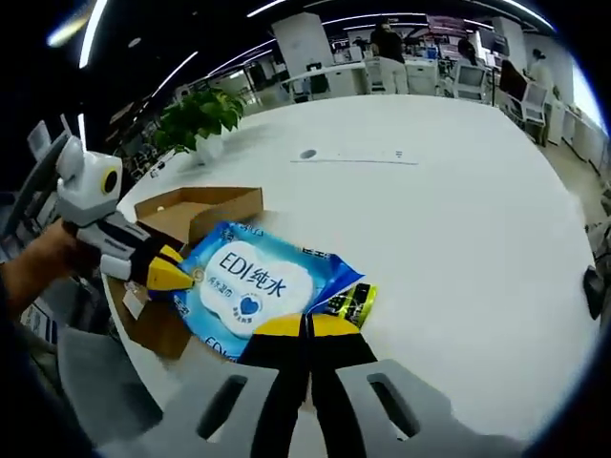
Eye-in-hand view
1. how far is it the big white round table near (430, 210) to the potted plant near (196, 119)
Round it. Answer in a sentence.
The distance of the big white round table near (430, 210) from the potted plant near (196, 119) is about 0.70 metres.
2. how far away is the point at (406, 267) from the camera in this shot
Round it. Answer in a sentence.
The distance from the camera to the point at (406, 267) is 0.21 metres.
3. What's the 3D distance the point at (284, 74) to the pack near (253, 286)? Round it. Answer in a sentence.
Taking depth into account, the point at (284, 74) and the pack near (253, 286) are 6.03 metres apart.
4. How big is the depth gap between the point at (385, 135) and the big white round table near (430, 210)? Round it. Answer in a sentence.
The point at (385, 135) sits deeper in the scene than the big white round table near (430, 210), by 0.18 metres.
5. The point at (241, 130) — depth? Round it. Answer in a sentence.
The point at (241, 130) appears at a camera distance of 0.88 metres.
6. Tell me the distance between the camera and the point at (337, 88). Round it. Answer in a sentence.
The point at (337, 88) lies at roughly 2.47 metres from the camera.
